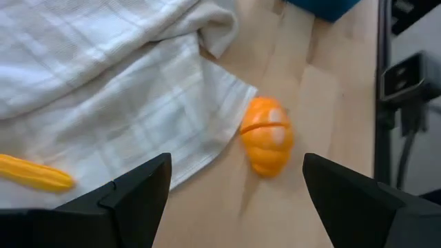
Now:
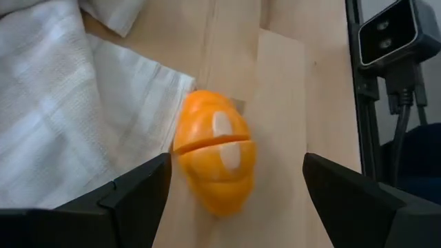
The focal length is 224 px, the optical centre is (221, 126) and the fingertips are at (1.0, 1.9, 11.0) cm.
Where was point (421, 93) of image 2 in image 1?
[422, 123]
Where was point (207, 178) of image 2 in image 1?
[260, 147]
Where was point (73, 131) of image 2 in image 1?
[189, 106]
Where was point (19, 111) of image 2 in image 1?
[161, 92]
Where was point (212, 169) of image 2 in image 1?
[264, 141]
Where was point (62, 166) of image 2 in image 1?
[179, 125]
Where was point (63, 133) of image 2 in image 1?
[183, 107]
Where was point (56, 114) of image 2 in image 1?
[181, 96]
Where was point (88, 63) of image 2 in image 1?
[201, 71]
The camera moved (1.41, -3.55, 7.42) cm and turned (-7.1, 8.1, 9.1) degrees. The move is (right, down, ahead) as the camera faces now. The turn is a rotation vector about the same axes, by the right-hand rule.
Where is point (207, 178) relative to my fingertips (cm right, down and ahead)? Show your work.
In image 1: (260, 147)
Lens distortion: small
With the camera's turn undone = (260, 147) rotated by (7.1, -8.1, -9.1) degrees = (229, 115)
Parallax in y = 115 - 178 = -63 px
Pixels from centre = 115 - 126 = -11 px
Depth = (focal length * move down - pixels from centre * move ahead) / parallax = (224 * (-3.55) - (-11) * 7.42) / (-63) = (-795.2 - (-81.62)) / (-63) = -713.58 / (-63) = 11.3 cm
Right of the camera = (x - centre x) * depth / focal length = (207 - 221) * 11.3 / 224 = -0.7 cm
Down from the camera = (y - centre y) * depth / focal length = (178 - 126) * 11.3 / 224 = 2.6 cm
Offset = (right, down, depth) - fingertips = (-0.7, 2.6, 11.3) - (1.0, 1.9, 11.0) = (-1.7, 0.7, 0.3) cm
Between the fingers? yes
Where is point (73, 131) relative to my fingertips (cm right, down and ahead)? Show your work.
In image 1: (189, 106)
Lens distortion: small
With the camera's turn undone = (189, 106) rotated by (7.1, -8.1, -9.1) degrees = (150, 85)
Parallax in x = 150 - 73 = 77 px
Pixels from centre = 150 - 221 = -71 px
Depth = (focal length * move right - pixels from centre * move ahead) / parallax = (224 * 1.41 - (-71) * 7.42) / 77 = (315.84 - (-526.82)) / 77 = 842.66 / 77 = 10.9 cm
Right of the camera = (x - centre x) * depth / focal length = (73 - 221) * 10.9 / 224 = -7.2 cm
Down from the camera = (y - centre y) * depth / focal length = (131 - 126) * 10.9 / 224 = 0.2 cm
Offset = (right, down, depth) - fingertips = (-7.2, 0.2, 10.9) - (1.0, 1.9, 11.0) = (-8.2, -1.7, -0.1) cm
Between the fingers? no
